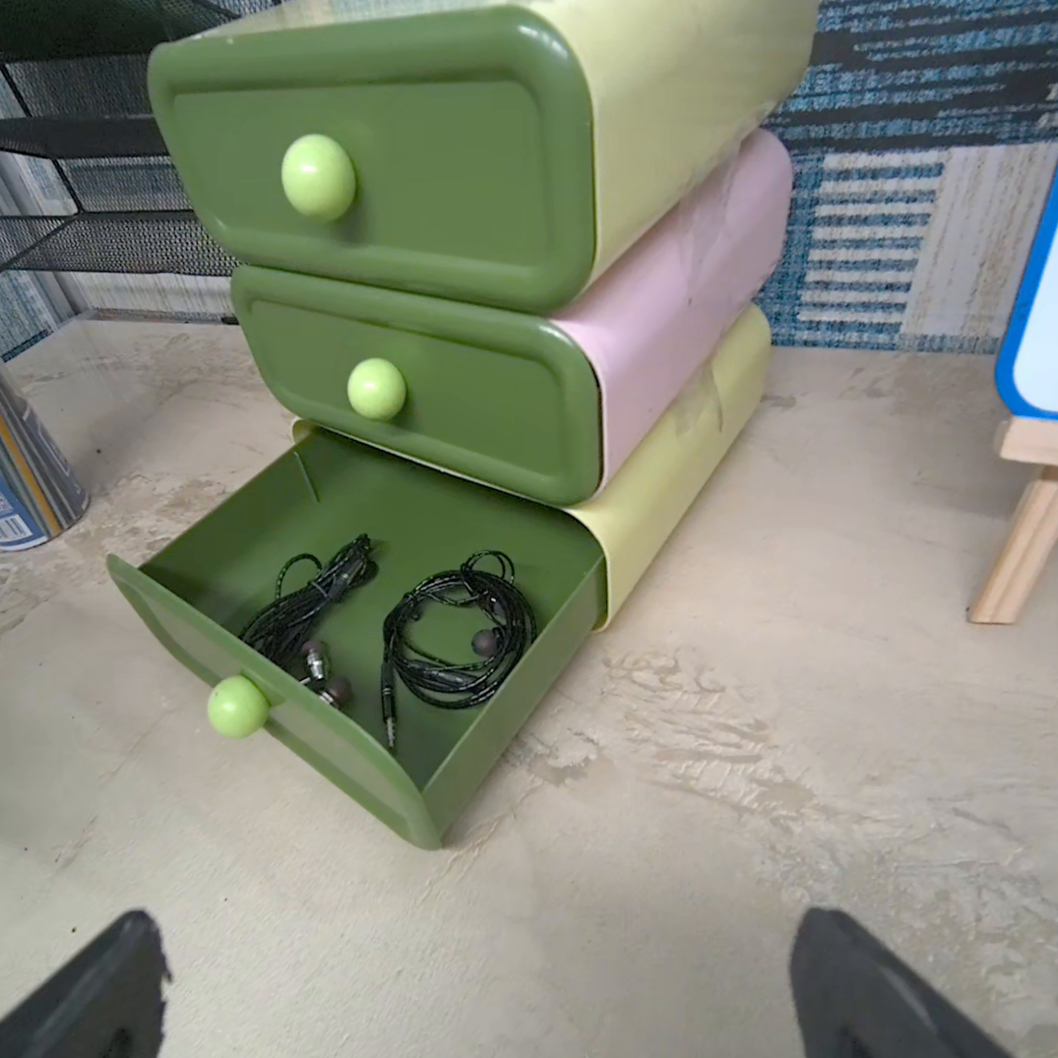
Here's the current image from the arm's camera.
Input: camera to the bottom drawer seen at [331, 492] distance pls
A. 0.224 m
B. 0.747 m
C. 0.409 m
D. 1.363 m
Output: C
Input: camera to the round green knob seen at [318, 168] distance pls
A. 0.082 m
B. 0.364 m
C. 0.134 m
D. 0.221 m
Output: D
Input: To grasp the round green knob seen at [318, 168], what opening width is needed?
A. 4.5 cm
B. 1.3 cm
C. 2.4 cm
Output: C
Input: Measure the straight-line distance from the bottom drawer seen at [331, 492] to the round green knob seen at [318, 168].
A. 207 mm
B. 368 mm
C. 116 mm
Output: A
